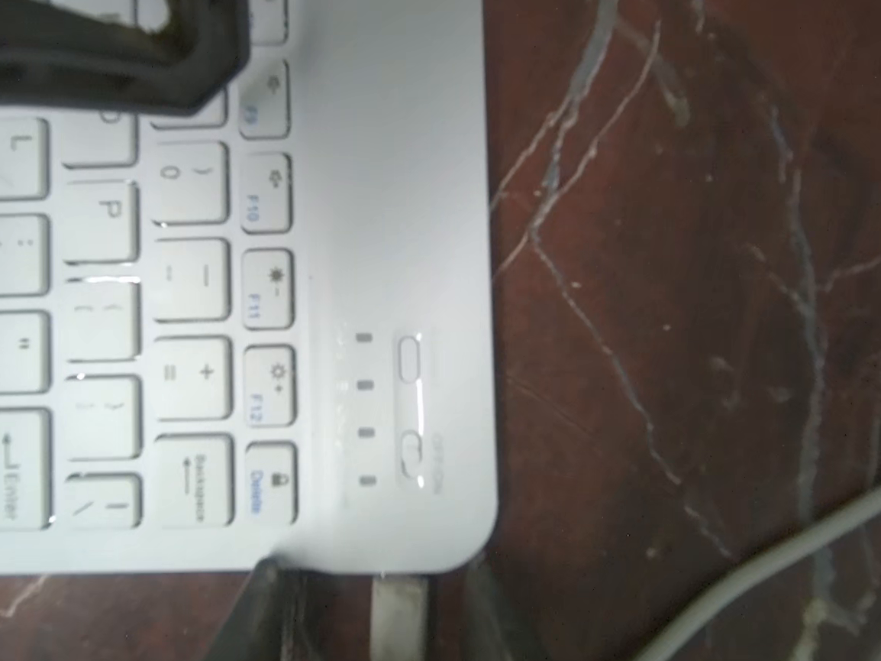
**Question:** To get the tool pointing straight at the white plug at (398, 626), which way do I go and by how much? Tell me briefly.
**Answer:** Approximately 0.5 centimeters to the right and 0.5 centimeters down.

